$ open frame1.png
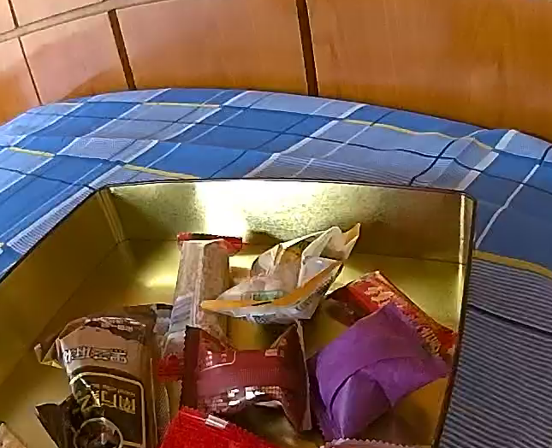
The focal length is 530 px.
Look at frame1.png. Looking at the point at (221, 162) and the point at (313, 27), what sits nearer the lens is the point at (221, 162).
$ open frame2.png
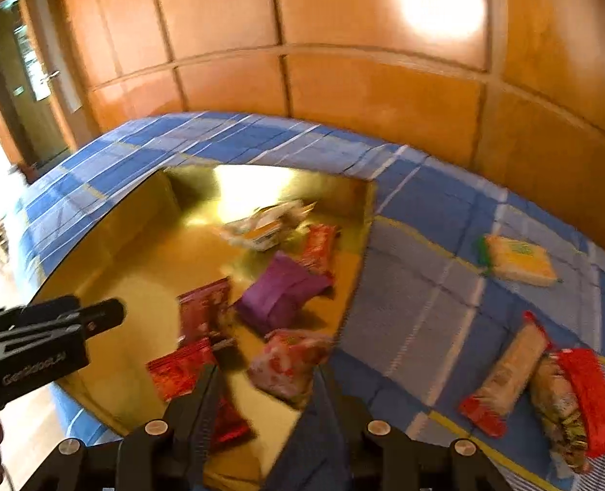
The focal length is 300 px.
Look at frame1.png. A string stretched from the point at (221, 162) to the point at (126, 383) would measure 29.6 cm.
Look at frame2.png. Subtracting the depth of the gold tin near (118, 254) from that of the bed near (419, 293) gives -6.2 cm.
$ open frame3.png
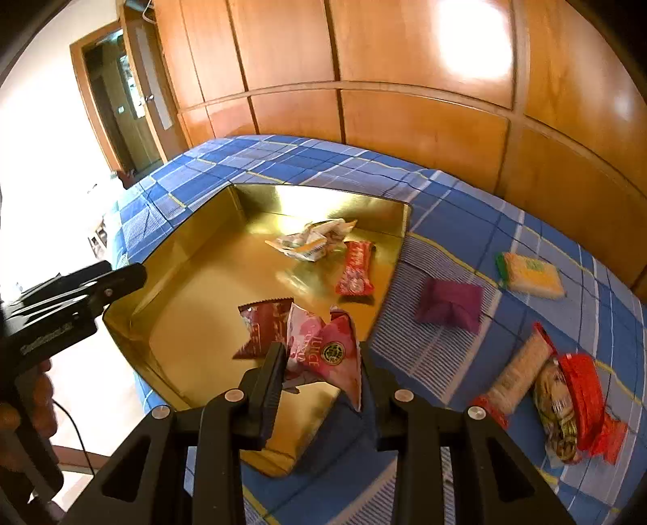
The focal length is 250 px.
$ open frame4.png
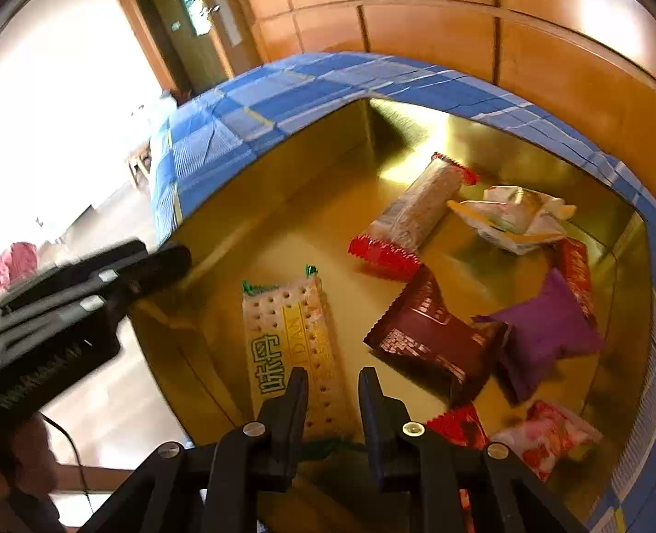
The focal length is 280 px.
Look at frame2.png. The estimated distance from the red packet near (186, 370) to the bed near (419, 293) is 20.0 cm.
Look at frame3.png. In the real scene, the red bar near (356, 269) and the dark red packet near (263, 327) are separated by 10.6 cm, point to point.
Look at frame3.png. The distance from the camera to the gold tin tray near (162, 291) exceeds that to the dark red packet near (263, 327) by 9.2 cm.
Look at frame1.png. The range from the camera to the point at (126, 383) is 24.3 cm.
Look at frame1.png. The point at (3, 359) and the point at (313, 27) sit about 49.0 cm from each other.
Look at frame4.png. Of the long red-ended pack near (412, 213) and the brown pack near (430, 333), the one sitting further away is the long red-ended pack.
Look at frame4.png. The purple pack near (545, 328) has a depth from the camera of 10.6 cm.
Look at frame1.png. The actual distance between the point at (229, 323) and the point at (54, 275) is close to 14.8 cm.
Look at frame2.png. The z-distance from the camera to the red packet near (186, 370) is 17.6 cm.
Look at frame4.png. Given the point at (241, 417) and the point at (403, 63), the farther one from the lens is the point at (403, 63).
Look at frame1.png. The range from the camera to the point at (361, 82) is 60.7 cm.
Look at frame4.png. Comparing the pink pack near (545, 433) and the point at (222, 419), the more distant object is the point at (222, 419).
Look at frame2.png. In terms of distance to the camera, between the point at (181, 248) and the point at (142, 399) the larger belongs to the point at (181, 248).
